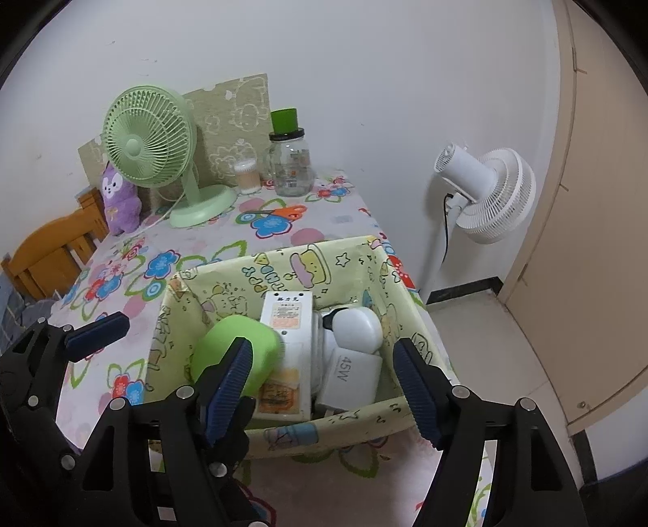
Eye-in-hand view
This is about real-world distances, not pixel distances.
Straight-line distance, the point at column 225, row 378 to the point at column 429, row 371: 8 cm.
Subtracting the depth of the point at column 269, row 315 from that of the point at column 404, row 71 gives 24 cm.
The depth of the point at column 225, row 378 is 8 cm.
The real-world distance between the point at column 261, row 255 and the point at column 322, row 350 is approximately 10 cm.
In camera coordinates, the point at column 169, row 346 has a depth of 17 cm.
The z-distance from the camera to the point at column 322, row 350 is 22 cm.
